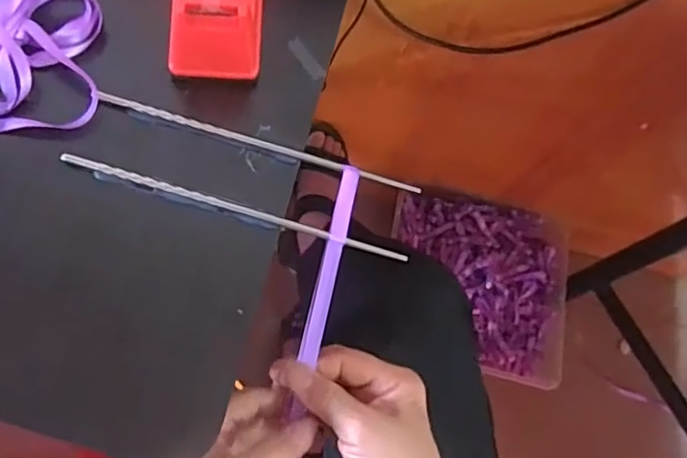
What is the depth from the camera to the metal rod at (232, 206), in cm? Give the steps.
Edge pixels: (60, 158), (407, 259)
Physical size across the line of sight ≈ 22.6 cm
Apparent size = √((407 - 60)² + (259 - 158)²) = 361 px
Focal length ≈ 600 px
Depth = focal length × physical size / apparent size = 600 × 22.6 / 361 = 37.6 cm
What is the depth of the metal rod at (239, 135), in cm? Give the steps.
Edge pixels: (97, 97), (422, 190)
Physical size across the line of sight ≈ 22.1 cm
Apparent size = √((422 - 97)² + (190 - 97)²) = 338 px
Depth = focal length × physical size / apparent size = 600 × 22.1 / 338 = 39.2 cm
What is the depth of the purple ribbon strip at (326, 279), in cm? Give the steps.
Edge pixels: (353, 167), (305, 365)
Physical size across the line of sight ≈ 13.0 cm
Apparent size = √((353 - 305)² + (365 - 167)²) = 204 px
Depth = focal length × physical size / apparent size = 600 × 13.0 / 204 = 38.2 cm
